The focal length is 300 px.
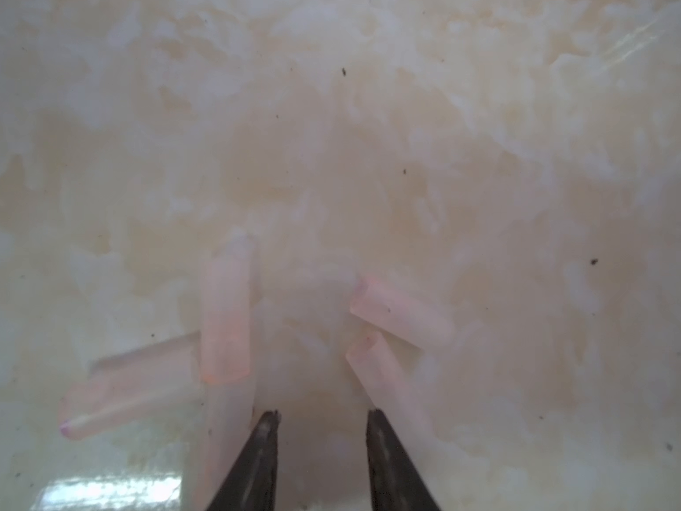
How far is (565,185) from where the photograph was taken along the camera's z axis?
0.144 meters

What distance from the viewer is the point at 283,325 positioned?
0.106m

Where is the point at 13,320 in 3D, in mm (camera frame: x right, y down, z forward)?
(-102, 19, 85)

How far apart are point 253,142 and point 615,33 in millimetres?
192

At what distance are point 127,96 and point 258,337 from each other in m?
0.092

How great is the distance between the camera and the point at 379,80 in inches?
4.92

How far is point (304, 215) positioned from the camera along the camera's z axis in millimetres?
112

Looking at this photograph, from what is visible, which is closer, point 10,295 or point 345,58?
point 10,295

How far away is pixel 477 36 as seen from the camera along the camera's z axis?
140 mm

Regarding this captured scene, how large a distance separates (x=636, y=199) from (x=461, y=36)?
11.3 cm

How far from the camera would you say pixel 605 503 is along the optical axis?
5.28 inches

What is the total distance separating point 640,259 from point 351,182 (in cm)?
14.6

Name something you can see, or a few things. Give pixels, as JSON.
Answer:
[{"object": "clear plastic tube caps", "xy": [397, 314]}]

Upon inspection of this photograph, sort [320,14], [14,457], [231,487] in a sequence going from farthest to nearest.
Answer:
[320,14] → [14,457] → [231,487]

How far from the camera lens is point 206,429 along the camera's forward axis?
0.317 feet

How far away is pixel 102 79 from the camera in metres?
0.098

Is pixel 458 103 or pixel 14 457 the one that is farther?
pixel 458 103

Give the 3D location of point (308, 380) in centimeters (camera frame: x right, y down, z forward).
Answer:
(-1.2, 4.3, 10.7)
